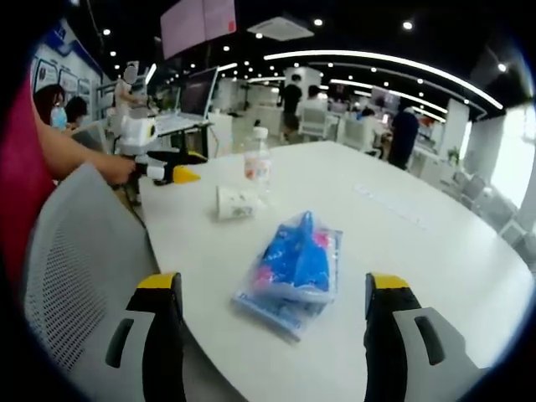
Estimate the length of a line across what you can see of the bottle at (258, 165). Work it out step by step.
Real span ≈ 5.8 cm
Opposite edges: (244, 165), (270, 165)
Apparent span = 270 − 244 = 26 px
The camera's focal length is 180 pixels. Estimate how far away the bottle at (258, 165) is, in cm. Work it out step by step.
Distance from the camera = focal length × real span / apparent span = 180 × 5.8 / 26 = 40.2 cm
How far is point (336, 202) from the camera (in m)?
0.470
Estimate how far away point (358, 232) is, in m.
0.364
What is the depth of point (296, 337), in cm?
17.1
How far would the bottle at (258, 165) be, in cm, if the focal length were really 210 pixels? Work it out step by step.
Distance from the camera = focal length × real span / apparent span = 210 × 5.8 / 26 = 46.8 cm
